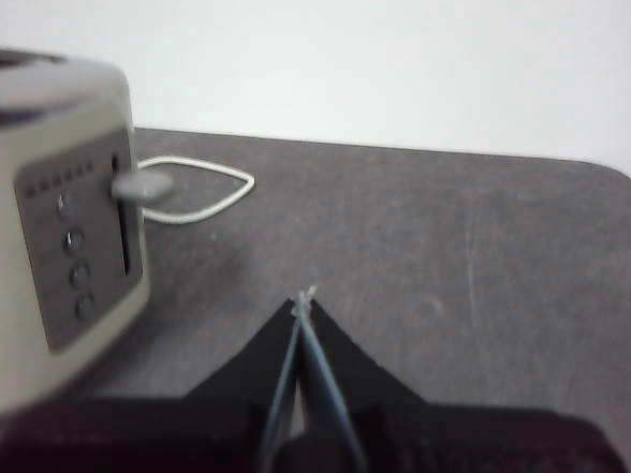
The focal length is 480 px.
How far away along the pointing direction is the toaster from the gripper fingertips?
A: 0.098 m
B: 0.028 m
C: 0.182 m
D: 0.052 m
A
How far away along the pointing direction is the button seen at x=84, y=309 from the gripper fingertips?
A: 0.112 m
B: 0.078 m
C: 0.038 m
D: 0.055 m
A
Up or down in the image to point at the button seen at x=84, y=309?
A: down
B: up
A
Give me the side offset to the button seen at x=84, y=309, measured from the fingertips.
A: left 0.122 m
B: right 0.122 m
A
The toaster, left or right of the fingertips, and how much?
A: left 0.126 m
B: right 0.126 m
A
